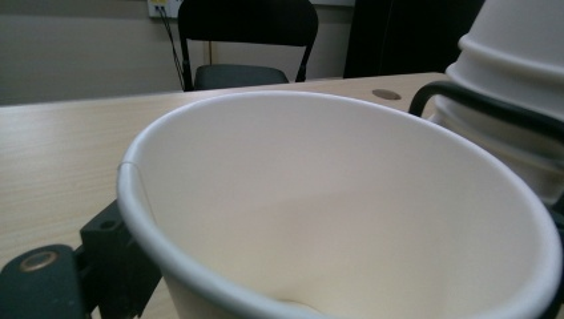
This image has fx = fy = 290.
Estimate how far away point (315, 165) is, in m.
0.116
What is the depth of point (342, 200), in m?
0.120
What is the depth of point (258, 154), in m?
0.105
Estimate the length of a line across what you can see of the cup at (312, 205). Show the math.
Actual size ≈ 9.1 cm
Opposite edges: (121, 205), (542, 205)
Size in pixels = 542 - 121 = 421 px
